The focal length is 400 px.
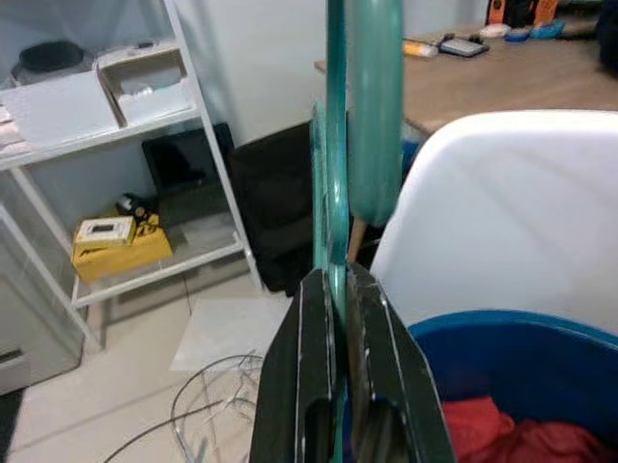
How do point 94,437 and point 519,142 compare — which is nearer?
point 519,142

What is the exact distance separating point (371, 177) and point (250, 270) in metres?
1.161

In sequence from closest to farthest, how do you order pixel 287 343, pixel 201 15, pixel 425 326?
pixel 287 343 → pixel 425 326 → pixel 201 15

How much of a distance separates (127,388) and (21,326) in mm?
305

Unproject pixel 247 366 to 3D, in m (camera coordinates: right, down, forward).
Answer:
(-0.192, 0.373, 1.038)

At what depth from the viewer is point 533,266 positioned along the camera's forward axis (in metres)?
0.424

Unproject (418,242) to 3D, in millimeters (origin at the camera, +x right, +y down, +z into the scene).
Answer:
(111, 18, 438)

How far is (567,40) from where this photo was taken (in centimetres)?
81.9

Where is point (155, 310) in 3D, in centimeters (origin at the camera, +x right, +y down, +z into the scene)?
(-52.1, 26.7, 123.5)

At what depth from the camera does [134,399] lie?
1005 millimetres

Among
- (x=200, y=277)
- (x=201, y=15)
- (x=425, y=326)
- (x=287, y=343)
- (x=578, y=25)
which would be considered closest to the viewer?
(x=287, y=343)

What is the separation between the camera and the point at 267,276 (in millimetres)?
1159

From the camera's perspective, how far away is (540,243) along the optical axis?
0.414m

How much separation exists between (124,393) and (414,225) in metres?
0.968

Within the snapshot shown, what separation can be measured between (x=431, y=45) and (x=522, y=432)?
759 millimetres

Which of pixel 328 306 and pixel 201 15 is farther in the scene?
pixel 201 15

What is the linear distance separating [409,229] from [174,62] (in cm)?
78.9

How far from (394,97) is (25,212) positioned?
131.1cm

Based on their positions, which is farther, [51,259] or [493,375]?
[51,259]

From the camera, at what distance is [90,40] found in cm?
100.3

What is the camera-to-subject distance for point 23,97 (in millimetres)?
815

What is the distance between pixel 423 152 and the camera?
0.415 meters

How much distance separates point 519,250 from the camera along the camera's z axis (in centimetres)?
42.4
